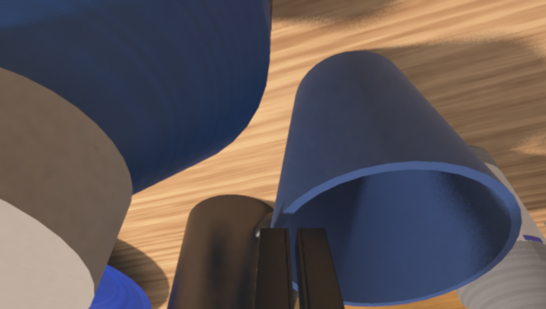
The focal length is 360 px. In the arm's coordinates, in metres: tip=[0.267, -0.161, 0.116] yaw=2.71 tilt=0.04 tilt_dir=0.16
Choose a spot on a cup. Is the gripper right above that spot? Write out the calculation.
Cup: pixel (393, 211)
Going straight down, the gripper lands at: (290, 196)
Gap right in the picture ~ 0.053 m
Gap up in the picture ~ -0.041 m
Picture right, in the arm's axes = (cos(yaw), sin(yaw)) = (cos(2.71), sin(2.71)) = (-0.908, 0.418)
Picture up, in the arm's axes = (-sin(yaw), cos(yaw)) = (-0.418, -0.908)
Move = gap right * picture right + gap up * picture up = 0.053 * (-0.908, 0.418) + (-0.041) * (-0.418, -0.908) = (-0.031, 0.059) m
Goal = tip + move = (0.267, -0.161) + (-0.031, 0.059) = (0.236, -0.102) m
Length of the move = sqrt((-0.031)**2 + 0.059**2) = 0.067 m
Lined up (within 0.02 m)? 0.067 >= 0.02, so no
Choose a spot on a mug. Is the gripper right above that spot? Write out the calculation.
Mug: pixel (220, 254)
Going straight down, the gripper lands at: (290, 196)
Gap right in the picture ~ -0.033 m
Gap up in the picture ~ -0.089 m
Picture right, in the arm's axes = (cos(yaw), sin(yaw)) = (cos(2.71), sin(2.71)) = (-0.908, 0.418)
Picture up, in the arm's axes = (-sin(yaw), cos(yaw)) = (-0.418, -0.908)
Move = gap right * picture right + gap up * picture up = -0.033 * (-0.908, 0.418) + (-0.089) * (-0.418, -0.908) = (0.067, 0.067) m
Goal = tip + move = (0.267, -0.161) + (0.067, 0.067) = (0.334, -0.094) m
Length of the move = sqrt(0.067**2 + 0.067**2) = 0.095 m
Lined up (within 0.02 m)? 0.095 >= 0.02, so no
